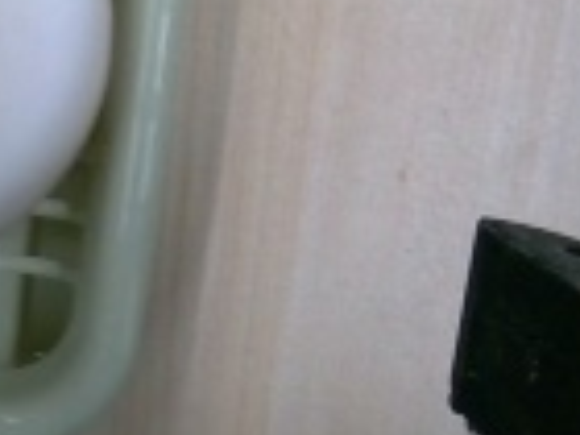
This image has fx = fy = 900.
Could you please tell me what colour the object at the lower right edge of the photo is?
It is black.
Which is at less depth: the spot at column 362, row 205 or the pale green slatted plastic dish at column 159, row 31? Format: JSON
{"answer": "pale green slatted plastic dish at column 159, row 31"}
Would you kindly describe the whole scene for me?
A pale green plastic dish with a slatted base sits at the left edge, holding a smooth, rounded white object that is only partly in view. The surface beneath is light with a faint wood-like grain. A dark, angular piece, probably part of the gripper, juts in at the lower right.
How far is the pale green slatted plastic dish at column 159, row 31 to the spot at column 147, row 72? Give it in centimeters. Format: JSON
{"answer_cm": 0.6}
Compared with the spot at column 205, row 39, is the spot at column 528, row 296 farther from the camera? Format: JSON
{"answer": false}
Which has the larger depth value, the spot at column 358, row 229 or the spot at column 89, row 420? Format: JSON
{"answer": "spot at column 358, row 229"}
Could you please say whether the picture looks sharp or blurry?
The picture looks rather soft and blurry, with little fine detail.
